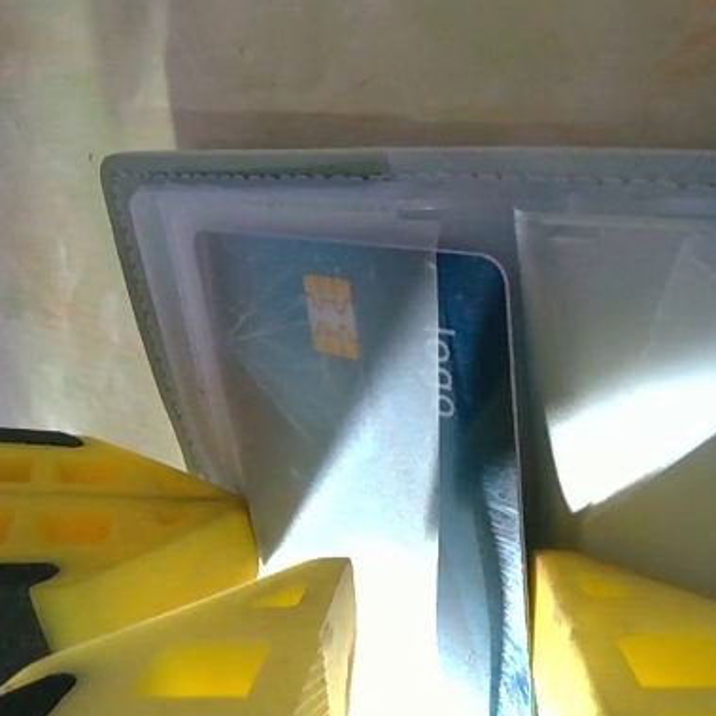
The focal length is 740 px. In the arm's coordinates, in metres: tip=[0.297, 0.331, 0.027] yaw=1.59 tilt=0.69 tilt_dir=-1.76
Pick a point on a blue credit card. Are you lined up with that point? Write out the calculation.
Blue credit card: pixel (376, 395)
Going straight down, the gripper lands at: (464, 571)
Offset right in the image ≈ -0.013 m
Offset up in the image ≈ 0.021 m
Image right, in the arm's axes = (cos(yaw), sin(yaw)) = (cos(1.59), sin(1.59)) = (-0.019, 1.000)
Image up, in the arm's axes = (-sin(yaw), cos(yaw)) = (-1.000, -0.019)
Move = offset right × image right + offset up × image up = -0.013 × (-0.019, 1.000) + 0.021 × (-1.000, -0.019) = (-0.021, -0.013) m
Target = tip + move = (0.297, 0.331) + (-0.021, -0.013) = (0.276, 0.318) m
Distance to move = √((-0.021)² + (-0.013)²) = 0.025 m
Lined up (within 0.02 m)? 0.025 ≥ 0.02, so no
